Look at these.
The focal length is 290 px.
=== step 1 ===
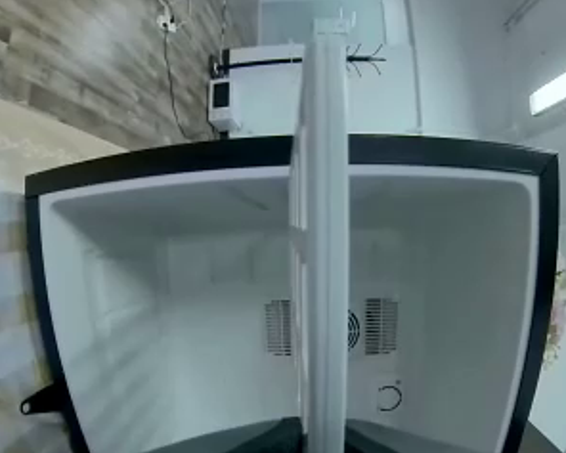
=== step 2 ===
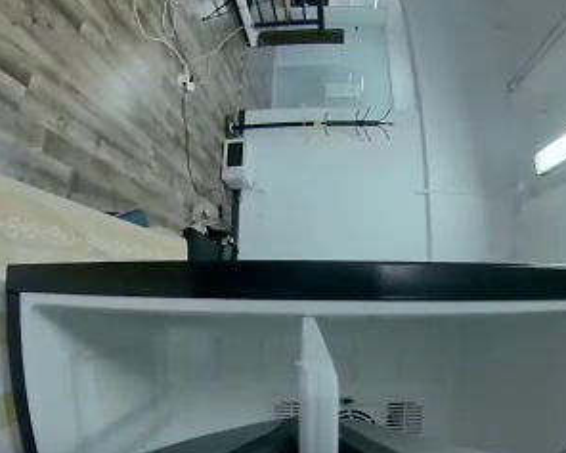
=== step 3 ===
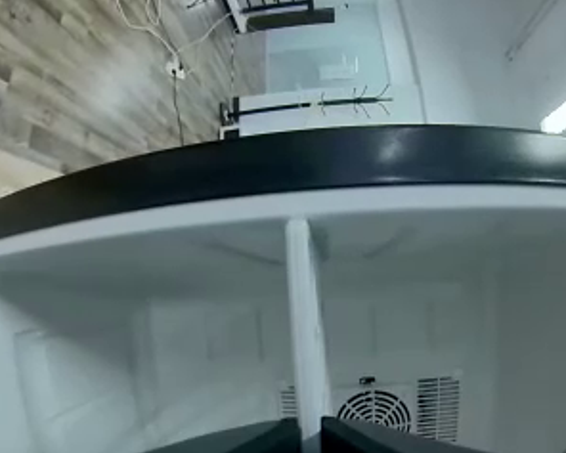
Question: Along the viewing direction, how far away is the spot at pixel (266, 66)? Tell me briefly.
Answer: I'd say 130.5 inches.

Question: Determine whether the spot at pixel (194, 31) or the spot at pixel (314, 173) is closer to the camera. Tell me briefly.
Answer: the spot at pixel (314, 173)

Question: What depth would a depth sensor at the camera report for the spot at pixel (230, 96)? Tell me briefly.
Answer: Roughly 124.0 inches.

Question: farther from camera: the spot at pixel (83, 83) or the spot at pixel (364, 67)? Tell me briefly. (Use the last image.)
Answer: The spot at pixel (364, 67) lies farther out.

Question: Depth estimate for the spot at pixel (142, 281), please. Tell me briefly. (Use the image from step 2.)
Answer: About 6.4 inches.

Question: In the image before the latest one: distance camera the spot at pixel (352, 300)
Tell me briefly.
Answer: That's 5.7 inches.

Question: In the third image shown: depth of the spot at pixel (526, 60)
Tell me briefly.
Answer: I'd estimate 87.2 inches.

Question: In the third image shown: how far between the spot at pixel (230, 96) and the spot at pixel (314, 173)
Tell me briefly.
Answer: 134.7 inches

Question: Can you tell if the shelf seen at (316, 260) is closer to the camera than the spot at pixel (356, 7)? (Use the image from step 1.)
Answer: Yes

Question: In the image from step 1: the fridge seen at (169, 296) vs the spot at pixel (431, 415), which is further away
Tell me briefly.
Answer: Looks like the fridge seen at (169, 296).

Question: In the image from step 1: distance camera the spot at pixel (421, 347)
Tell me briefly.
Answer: I'd say 13.7 inches.

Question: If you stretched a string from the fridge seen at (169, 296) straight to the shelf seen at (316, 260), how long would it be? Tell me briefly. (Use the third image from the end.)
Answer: ~14.2 inches

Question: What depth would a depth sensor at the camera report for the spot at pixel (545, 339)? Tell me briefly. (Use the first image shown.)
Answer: Around 6.5 inches.

